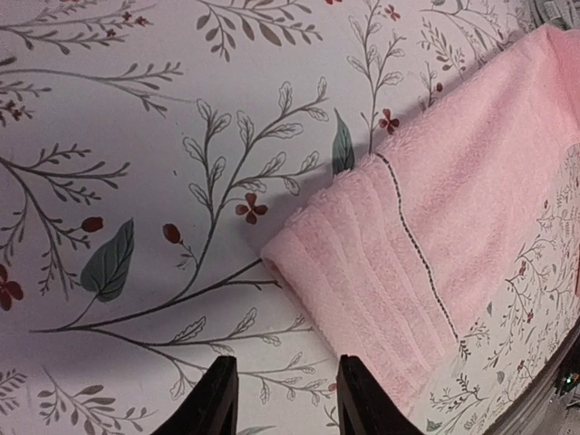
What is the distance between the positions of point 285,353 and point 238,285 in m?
0.04

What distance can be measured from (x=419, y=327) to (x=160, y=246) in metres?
0.14

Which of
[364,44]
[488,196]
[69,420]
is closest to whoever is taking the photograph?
[69,420]

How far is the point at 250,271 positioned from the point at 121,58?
0.10m

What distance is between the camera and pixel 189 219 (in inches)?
4.47

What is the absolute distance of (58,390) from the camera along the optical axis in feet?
0.29

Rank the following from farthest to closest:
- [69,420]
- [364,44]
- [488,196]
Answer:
[488,196] > [364,44] > [69,420]

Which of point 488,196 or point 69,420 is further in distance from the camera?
point 488,196

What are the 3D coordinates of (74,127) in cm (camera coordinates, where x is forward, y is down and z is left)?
(9.4, -3.2, 7.9)

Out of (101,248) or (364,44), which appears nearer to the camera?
(101,248)

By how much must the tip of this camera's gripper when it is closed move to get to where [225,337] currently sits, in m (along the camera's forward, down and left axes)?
(0.026, 0.000, 0.026)

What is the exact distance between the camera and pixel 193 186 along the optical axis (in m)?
0.11

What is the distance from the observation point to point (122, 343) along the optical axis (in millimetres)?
102

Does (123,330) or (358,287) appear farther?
(358,287)

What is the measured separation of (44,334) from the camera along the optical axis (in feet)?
0.29

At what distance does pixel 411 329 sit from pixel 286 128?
128 mm

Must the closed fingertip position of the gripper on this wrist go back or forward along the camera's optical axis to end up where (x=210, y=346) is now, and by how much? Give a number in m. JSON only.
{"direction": "forward", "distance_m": 0.023}

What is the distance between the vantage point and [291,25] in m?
0.13

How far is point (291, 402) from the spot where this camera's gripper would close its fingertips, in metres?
0.06

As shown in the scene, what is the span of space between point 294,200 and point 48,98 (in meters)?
0.11

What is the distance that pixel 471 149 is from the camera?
0.17 meters

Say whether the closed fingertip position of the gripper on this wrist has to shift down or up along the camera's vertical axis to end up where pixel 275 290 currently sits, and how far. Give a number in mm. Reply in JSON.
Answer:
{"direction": "up", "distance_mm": 19}

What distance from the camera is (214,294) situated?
118 mm

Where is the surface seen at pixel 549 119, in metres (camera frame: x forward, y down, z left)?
(0.240, -0.102, -0.284)

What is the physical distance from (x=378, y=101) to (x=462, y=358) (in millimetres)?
194

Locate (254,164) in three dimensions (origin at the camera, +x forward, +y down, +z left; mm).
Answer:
(123, -20, 13)

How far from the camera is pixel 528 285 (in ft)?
0.78
